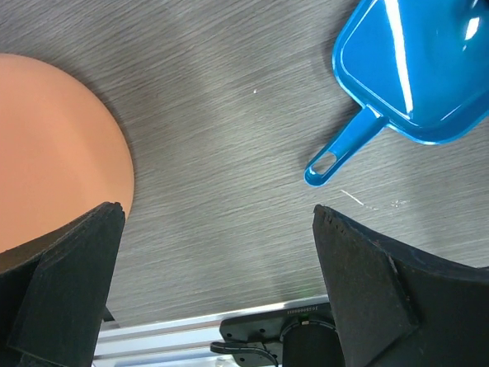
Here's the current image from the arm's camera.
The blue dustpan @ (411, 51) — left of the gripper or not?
No.
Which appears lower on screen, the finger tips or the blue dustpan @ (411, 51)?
The finger tips.
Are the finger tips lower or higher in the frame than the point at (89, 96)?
Lower.
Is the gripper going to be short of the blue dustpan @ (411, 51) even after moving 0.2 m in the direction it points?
No.
